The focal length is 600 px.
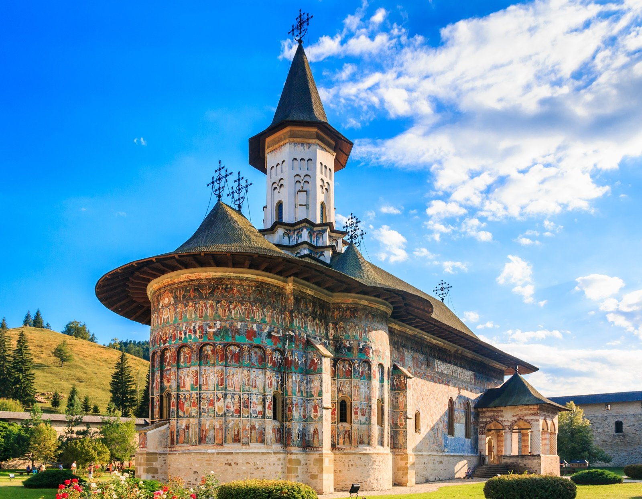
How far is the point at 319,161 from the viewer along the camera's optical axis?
26.8 m

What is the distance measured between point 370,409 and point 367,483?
2.36m

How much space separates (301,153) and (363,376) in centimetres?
1064

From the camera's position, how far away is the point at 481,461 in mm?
30859

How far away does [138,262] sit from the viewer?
17953mm

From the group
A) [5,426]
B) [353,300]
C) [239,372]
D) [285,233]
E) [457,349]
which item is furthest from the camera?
[5,426]

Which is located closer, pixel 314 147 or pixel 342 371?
pixel 342 371

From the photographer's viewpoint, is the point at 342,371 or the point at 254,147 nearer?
the point at 342,371

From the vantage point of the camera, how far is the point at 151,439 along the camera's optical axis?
17.1m

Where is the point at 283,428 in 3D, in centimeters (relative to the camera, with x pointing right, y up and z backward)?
(-114, -548, -1845)

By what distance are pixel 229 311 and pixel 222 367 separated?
1644mm

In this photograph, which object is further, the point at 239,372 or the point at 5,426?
the point at 5,426

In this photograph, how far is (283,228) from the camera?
25.5 meters

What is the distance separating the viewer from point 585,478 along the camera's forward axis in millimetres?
24922

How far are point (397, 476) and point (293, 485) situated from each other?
32.9 feet

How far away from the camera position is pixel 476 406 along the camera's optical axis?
3156 centimetres

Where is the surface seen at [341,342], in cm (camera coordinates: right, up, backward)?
(72, -324, -2092)

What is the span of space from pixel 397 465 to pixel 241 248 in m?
10.7

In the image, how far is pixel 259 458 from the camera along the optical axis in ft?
57.0

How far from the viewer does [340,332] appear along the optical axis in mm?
21031

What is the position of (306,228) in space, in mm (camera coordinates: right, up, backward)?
(-614, 866, -25281)

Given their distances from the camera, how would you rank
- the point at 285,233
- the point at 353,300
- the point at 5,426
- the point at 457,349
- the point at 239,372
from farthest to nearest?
the point at 5,426
the point at 457,349
the point at 285,233
the point at 353,300
the point at 239,372

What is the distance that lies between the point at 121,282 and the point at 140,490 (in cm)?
1142
